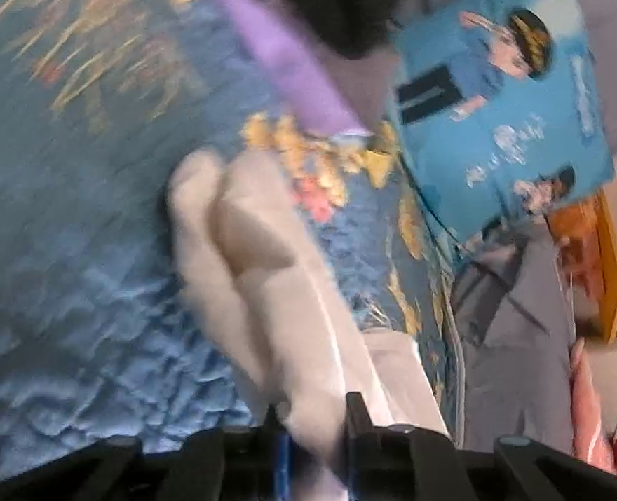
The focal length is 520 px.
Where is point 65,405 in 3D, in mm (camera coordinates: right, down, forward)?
(-82, 51, 160)

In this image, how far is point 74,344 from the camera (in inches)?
6.63

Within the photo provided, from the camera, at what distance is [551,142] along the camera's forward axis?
2.216 ft

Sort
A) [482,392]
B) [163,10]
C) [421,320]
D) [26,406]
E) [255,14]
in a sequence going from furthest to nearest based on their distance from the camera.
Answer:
[482,392], [421,320], [255,14], [163,10], [26,406]

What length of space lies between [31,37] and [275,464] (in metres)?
0.175

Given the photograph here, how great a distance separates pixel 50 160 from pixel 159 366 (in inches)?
3.58

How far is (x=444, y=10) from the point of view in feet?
1.872

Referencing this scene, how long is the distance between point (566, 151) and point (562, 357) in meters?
0.297

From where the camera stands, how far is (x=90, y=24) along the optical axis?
0.649 ft

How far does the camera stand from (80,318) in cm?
17.3

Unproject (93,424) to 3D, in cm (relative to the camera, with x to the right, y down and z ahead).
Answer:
(-7.6, 6.1, 16.8)

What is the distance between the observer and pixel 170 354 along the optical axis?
210mm

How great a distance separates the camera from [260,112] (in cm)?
31.1

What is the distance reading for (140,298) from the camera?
20.0 cm

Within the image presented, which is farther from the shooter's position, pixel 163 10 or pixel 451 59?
pixel 451 59

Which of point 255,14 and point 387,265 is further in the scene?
point 387,265

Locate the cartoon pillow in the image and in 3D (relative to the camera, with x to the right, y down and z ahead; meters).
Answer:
(505, 113), at (0.247, -0.175, 0.619)

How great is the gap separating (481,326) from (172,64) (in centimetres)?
60.7

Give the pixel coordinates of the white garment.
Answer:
(267, 268)
